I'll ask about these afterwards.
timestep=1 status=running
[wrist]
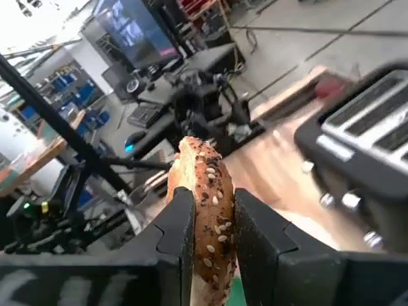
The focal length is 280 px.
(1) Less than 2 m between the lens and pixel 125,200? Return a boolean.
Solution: True
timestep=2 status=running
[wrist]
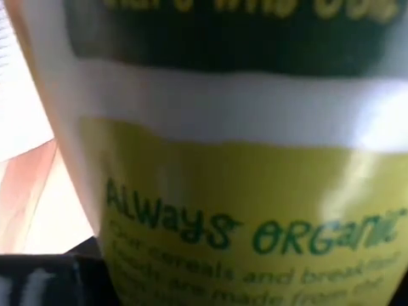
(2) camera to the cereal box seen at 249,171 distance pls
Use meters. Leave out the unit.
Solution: 0.051
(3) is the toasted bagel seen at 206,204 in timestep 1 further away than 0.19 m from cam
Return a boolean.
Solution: False
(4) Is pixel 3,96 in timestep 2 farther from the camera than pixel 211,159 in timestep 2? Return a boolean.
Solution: True
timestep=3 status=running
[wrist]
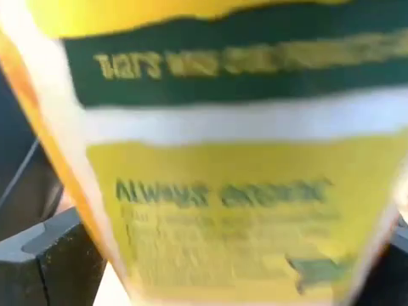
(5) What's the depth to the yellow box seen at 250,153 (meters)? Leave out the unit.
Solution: 0.048
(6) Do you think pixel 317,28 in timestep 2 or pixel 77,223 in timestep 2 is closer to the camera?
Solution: pixel 317,28 in timestep 2
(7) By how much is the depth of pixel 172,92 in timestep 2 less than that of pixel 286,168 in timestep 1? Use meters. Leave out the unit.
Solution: 0.676
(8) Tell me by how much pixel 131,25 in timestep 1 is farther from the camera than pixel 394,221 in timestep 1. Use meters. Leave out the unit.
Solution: 1.088
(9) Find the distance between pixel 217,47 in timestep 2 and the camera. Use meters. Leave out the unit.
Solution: 0.047
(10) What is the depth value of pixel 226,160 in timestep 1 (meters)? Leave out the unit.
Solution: 0.924
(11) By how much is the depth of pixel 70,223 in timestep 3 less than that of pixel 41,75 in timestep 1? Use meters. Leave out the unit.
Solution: 4.510
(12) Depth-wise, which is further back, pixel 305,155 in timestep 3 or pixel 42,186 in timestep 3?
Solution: pixel 42,186 in timestep 3
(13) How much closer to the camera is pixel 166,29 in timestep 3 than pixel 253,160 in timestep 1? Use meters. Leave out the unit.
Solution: 0.796
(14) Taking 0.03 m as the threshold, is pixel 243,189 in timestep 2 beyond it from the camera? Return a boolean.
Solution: True
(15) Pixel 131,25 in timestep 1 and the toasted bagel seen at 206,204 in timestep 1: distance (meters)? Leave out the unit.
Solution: 1.550
